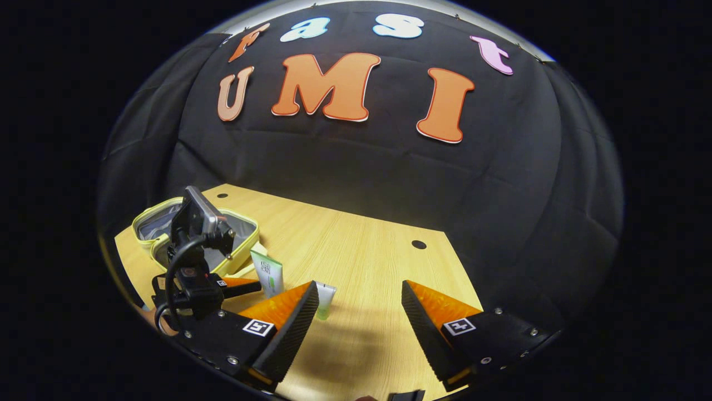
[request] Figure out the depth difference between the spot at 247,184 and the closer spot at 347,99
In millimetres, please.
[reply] About 296 millimeters
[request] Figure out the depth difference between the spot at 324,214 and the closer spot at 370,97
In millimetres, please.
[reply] About 255 millimeters
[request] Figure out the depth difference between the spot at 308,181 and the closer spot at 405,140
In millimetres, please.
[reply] About 168 millimeters
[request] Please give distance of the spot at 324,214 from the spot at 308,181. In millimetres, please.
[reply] About 151 millimeters
